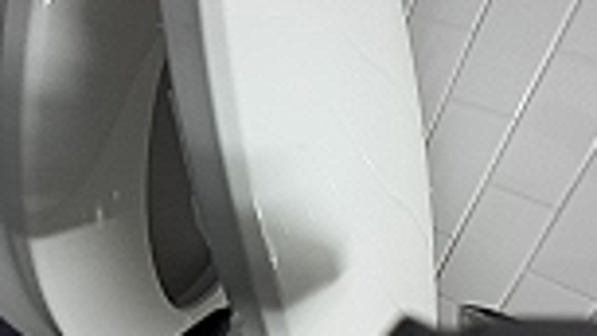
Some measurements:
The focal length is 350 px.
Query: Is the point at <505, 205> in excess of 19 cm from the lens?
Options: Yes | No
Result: Yes
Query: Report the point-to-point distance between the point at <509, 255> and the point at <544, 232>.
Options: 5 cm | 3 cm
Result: 5 cm
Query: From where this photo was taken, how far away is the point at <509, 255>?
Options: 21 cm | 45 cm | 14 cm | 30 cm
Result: 45 cm
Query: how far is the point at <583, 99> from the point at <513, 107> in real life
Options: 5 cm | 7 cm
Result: 7 cm
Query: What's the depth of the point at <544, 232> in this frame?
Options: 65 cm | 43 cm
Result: 43 cm
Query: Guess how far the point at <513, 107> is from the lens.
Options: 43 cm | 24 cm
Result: 43 cm
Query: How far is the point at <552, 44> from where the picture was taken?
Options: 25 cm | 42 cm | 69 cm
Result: 42 cm
